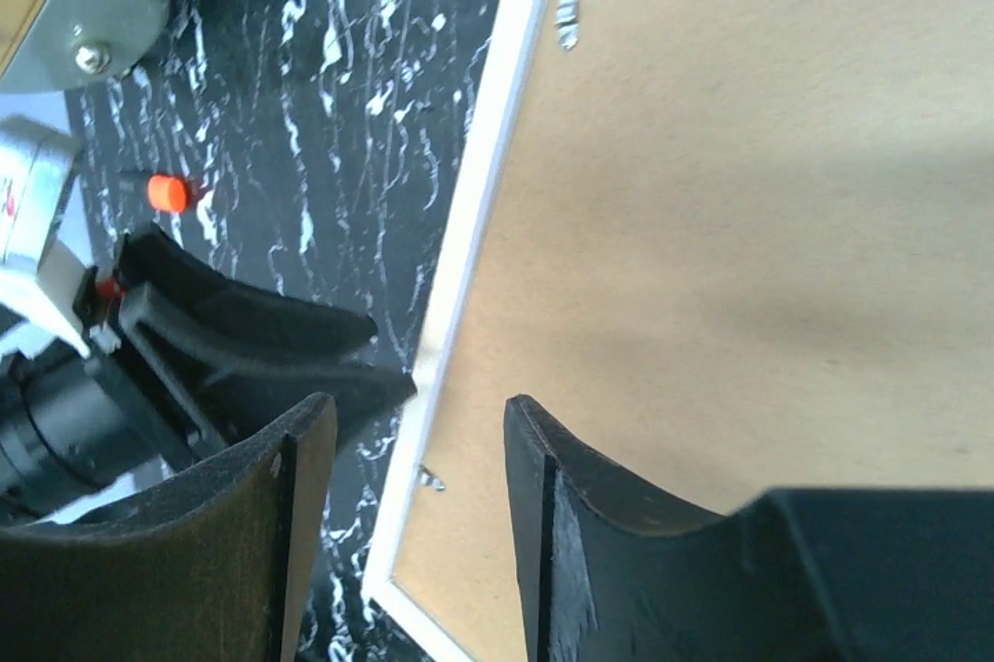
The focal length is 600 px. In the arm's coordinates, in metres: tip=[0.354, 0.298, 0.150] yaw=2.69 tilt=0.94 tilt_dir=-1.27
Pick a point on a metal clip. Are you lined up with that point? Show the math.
Metal clip: at (565, 44)
Where the gripper would land if it went straight down: (640, 325)
Error right in the picture ~ -0.038 m
Error up in the picture ~ 0.109 m
Picture right, in the arm's axes = (cos(yaw), sin(yaw)) = (cos(2.69), sin(2.69)) = (-0.900, 0.436)
Picture up, in the arm's axes = (-sin(yaw), cos(yaw)) = (-0.436, -0.900)
Move = error right * picture right + error up * picture up = -0.038 * (-0.900, 0.436) + 0.109 * (-0.436, -0.900) = (-0.013, -0.115) m
New position = tip + move = (0.354, 0.298) + (-0.013, -0.115) = (0.341, 0.183) m
Length of the move = sqrt((-0.013)**2 + (-0.115)**2) = 0.116 m
Lined up (within 0.02 m)? 0.116 >= 0.02, so no
